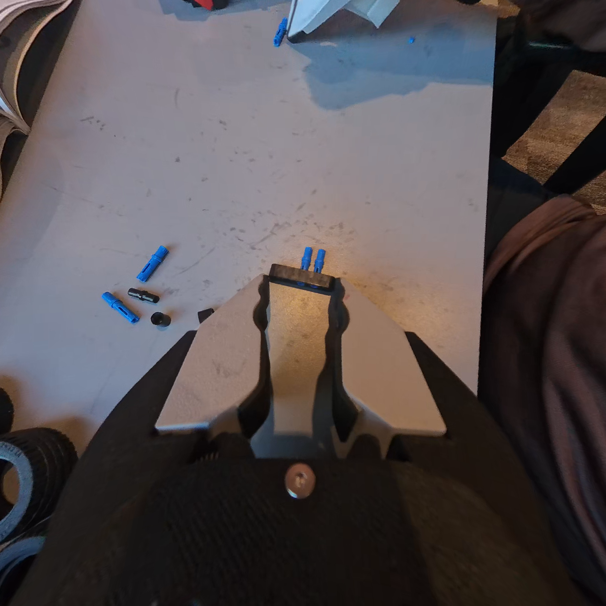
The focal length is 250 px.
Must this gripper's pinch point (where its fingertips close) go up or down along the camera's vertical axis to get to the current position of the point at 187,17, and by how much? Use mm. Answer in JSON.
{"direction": "up", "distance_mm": 215}

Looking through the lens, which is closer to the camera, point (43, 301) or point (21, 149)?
point (43, 301)

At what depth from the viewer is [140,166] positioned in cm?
17.1

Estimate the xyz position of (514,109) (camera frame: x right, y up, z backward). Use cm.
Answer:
(56.3, 51.5, -67.6)

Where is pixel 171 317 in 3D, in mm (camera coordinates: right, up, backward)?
(-76, -9, -148)

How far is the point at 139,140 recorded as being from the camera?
0.576 ft

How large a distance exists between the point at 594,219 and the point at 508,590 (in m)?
0.28

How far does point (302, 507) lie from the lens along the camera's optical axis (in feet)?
0.15

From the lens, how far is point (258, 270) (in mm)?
157

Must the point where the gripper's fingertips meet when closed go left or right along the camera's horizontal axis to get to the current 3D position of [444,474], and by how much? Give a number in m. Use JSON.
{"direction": "right", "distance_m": 0.030}

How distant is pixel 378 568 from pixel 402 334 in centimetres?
6.4

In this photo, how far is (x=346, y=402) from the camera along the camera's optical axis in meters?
0.07

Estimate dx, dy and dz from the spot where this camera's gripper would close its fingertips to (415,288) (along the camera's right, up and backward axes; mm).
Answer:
(70, -6, -5)

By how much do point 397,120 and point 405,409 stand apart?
0.21 m

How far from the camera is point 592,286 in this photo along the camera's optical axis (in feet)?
0.53

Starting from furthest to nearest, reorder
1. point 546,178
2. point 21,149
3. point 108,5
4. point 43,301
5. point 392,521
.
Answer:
point 546,178, point 108,5, point 21,149, point 43,301, point 392,521

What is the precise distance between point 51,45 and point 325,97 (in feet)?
0.69

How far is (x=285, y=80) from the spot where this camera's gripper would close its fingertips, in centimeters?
16.0

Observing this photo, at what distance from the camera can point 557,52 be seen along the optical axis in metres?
0.22

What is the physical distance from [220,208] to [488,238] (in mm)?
268

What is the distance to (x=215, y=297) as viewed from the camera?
152 millimetres

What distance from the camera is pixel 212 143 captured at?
177 mm

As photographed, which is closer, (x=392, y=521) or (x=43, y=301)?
(x=392, y=521)

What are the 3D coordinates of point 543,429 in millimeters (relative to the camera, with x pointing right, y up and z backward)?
(160, -84, -169)

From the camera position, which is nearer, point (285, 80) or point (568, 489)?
point (568, 489)

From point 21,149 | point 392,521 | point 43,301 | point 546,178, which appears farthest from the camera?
point 546,178

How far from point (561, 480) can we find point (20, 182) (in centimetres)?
39.4
